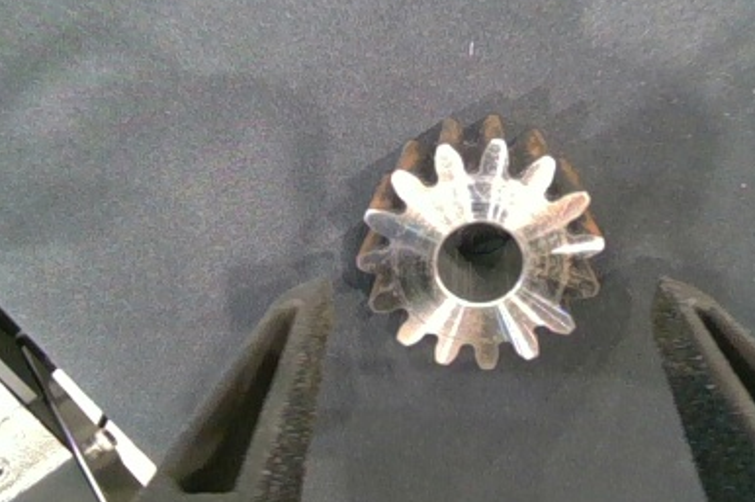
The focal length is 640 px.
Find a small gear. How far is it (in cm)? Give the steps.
Pixel: (468, 295)
Opposite edges: (382, 184), (569, 298)
Apparent span = sqrt((569 - 382)**2 + (298 - 184)**2) = 219 px
Real span ~ 3.9 cm
Depth = focal length * real span / apparent span = 640 * 3.9 / 219 = 11.4 cm
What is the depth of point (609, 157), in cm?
12.5
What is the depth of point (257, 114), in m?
0.125
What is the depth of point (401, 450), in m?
0.161
